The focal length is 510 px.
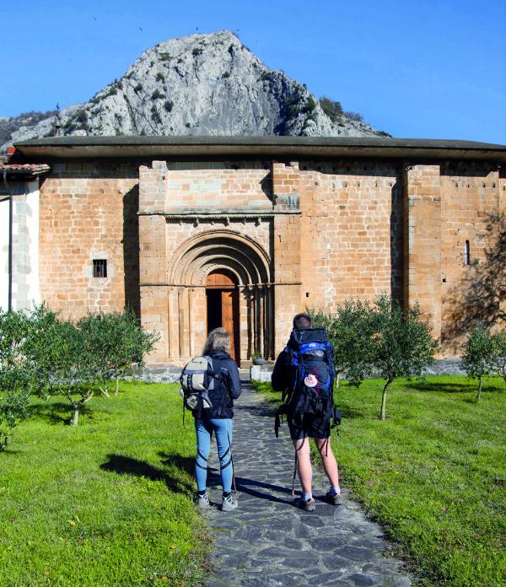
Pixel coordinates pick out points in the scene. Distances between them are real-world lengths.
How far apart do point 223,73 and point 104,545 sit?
198 feet

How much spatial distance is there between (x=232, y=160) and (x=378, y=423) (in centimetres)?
1037

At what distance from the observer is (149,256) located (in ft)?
50.6

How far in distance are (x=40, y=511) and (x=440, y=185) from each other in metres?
15.9

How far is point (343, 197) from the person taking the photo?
16.9 m

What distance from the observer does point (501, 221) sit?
17500mm

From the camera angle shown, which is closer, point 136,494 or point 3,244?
point 136,494

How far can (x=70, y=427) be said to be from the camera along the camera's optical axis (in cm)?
862

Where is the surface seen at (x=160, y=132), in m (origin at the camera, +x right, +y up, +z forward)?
(-9.52, 16.56, 52.94)

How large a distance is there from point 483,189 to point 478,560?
1620cm

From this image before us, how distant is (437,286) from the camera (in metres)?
16.4

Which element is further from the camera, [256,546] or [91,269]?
[91,269]

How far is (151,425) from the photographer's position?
8469mm

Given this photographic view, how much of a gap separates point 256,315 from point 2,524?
40.2 ft

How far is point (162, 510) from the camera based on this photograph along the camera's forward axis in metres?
4.66

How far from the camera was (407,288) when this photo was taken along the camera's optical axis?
16406mm

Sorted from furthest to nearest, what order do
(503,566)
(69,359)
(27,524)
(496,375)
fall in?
1. (496,375)
2. (69,359)
3. (27,524)
4. (503,566)

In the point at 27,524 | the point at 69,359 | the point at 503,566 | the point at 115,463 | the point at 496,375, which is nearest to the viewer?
the point at 503,566

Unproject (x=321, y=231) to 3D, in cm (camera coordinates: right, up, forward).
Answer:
(224, 202, 1672)

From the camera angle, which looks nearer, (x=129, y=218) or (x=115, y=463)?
(x=115, y=463)

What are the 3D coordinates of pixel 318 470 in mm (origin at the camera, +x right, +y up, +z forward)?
(775, -2096, 6094)

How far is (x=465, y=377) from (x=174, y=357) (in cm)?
868

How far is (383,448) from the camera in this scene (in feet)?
22.7
